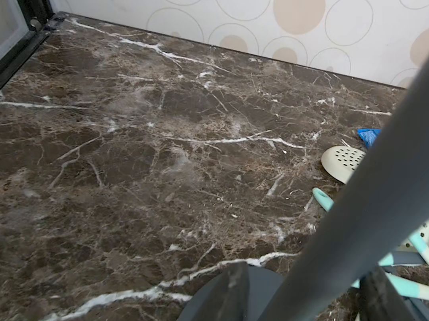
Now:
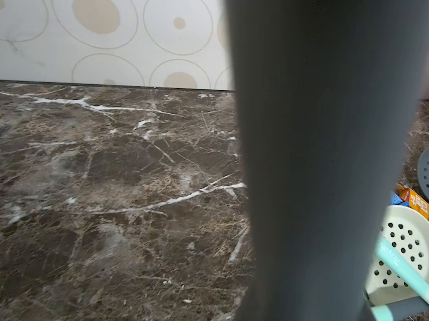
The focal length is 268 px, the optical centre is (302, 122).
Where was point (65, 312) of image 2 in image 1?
[149, 202]
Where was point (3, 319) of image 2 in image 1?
[108, 196]
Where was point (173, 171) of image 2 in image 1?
[226, 118]
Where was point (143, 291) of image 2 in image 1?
[202, 201]
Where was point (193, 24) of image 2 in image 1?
out of view
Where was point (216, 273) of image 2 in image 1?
[257, 202]
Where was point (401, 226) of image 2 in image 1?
hidden
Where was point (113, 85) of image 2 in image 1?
[179, 38]
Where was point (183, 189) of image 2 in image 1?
[233, 133]
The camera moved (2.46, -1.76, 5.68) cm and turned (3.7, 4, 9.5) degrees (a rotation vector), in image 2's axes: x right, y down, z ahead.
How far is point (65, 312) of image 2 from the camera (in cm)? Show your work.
Same point in image 1: (149, 202)
Lens distortion: small, but non-square pixels can throw off triangulation
Estimated depth ≈ 22.3 cm
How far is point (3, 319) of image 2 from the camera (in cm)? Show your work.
Same point in image 1: (108, 196)
Lens distortion: small, but non-square pixels can throw off triangulation
Estimated depth ≈ 21.1 cm
